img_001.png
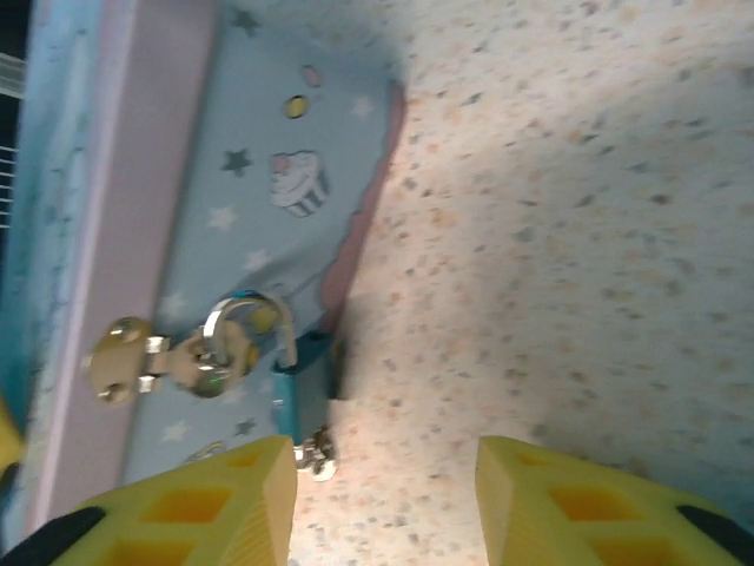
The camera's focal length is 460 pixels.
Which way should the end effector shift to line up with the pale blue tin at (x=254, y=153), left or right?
left
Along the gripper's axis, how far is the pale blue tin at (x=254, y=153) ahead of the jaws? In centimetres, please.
4.2 cm
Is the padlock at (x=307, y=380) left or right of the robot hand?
left
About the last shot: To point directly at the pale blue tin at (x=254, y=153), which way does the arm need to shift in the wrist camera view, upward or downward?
up
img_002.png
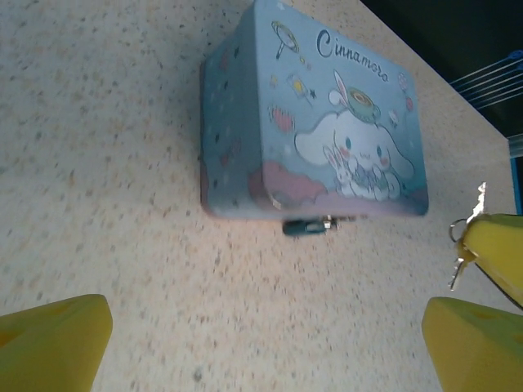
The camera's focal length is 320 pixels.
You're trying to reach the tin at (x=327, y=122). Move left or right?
right
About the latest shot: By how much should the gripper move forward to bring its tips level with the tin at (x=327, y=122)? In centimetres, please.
13.2 cm
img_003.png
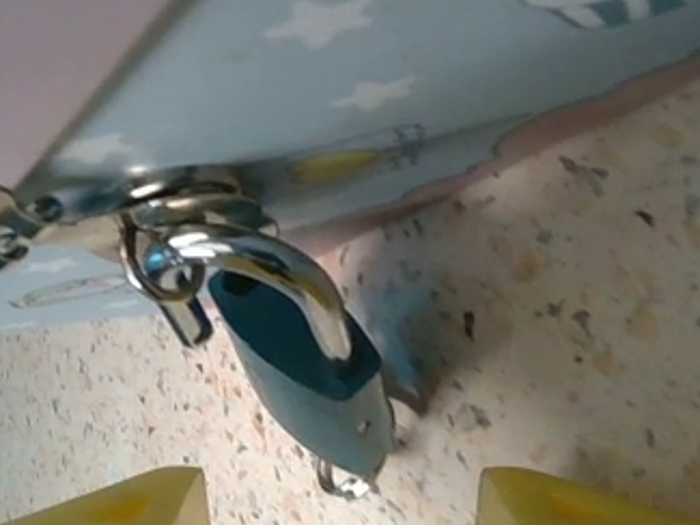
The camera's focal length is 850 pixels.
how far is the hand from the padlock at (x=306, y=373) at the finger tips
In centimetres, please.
1.6 cm
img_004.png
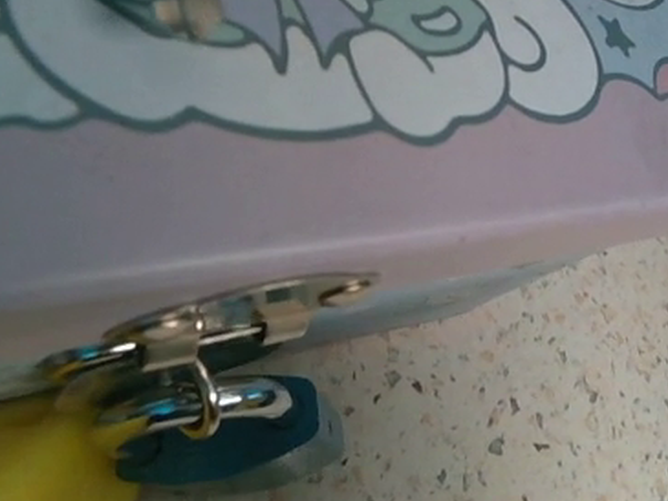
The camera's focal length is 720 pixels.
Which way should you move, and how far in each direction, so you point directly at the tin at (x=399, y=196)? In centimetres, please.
left: 0.3 cm, up: 4.5 cm
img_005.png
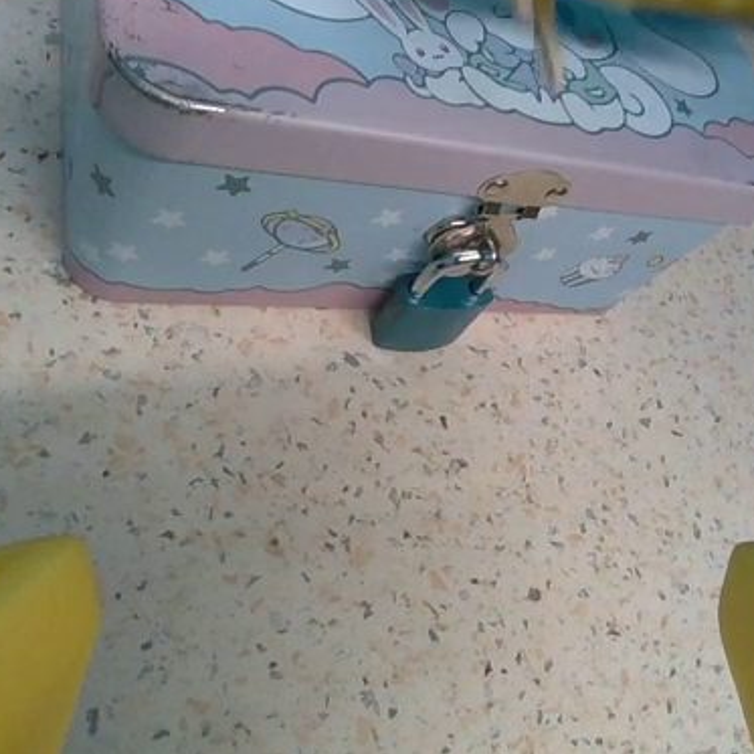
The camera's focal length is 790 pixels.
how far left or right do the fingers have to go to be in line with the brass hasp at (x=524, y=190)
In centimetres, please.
right: 2.5 cm
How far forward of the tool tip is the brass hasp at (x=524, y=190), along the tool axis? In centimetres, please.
9.3 cm
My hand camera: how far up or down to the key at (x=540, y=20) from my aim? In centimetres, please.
up: 5.4 cm
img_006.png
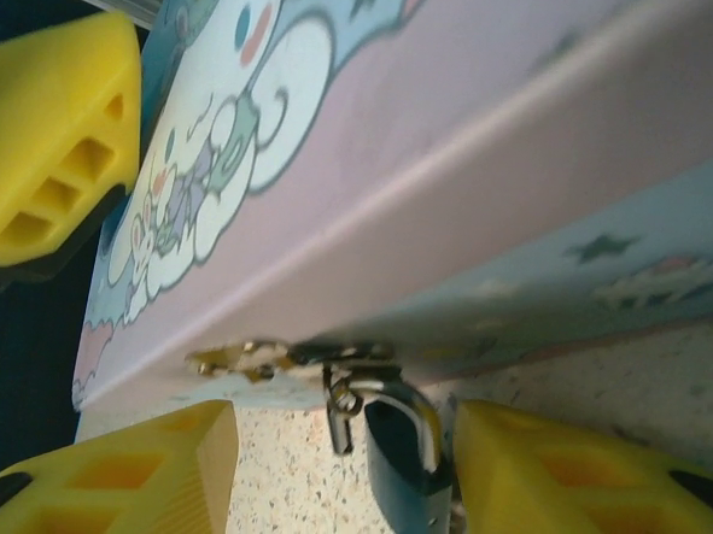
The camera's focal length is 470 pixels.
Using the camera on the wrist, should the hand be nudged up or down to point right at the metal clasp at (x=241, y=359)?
up
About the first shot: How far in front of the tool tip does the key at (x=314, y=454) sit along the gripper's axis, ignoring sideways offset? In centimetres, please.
4.0 cm
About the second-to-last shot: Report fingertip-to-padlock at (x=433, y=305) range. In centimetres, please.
10.5 cm
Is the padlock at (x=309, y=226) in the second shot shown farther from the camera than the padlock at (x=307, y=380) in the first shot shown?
yes
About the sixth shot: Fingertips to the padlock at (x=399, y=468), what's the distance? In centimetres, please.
1.3 cm
